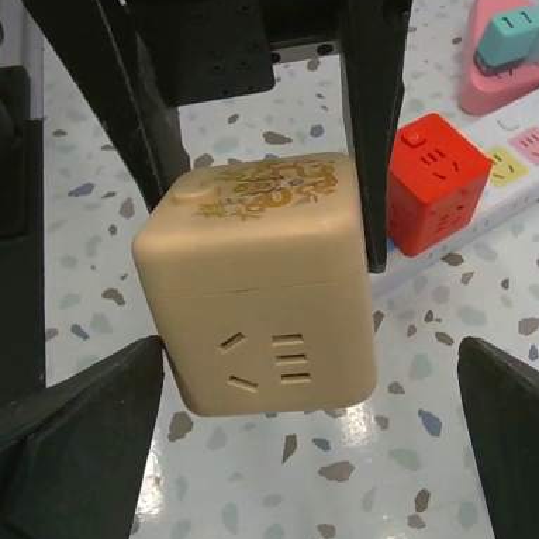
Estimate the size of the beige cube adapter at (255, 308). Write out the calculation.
Actual size ~ 7.1 cm
Edge pixels: (239, 164), (267, 410)
Apparent size = sqrt((267 - 239)**2 + (410 - 164)**2) = 248 px
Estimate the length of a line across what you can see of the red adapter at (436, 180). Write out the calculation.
Actual size ~ 8.4 cm
Edge pixels: (423, 251), (448, 124)
Apparent size = sqrt((448 - 423)**2 + (251 - 124)**2) = 129 px
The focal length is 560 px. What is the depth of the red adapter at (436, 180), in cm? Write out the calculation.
Depth = focal length * actual size / apparent size = 560 * 8.4 / 129 = 36.5 cm
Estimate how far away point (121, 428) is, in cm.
11.9
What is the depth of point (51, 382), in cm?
35.8
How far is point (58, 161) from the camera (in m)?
0.461
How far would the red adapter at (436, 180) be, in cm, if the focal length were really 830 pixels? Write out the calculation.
Depth = focal length * actual size / apparent size = 830 * 8.4 / 129 = 54.0 cm
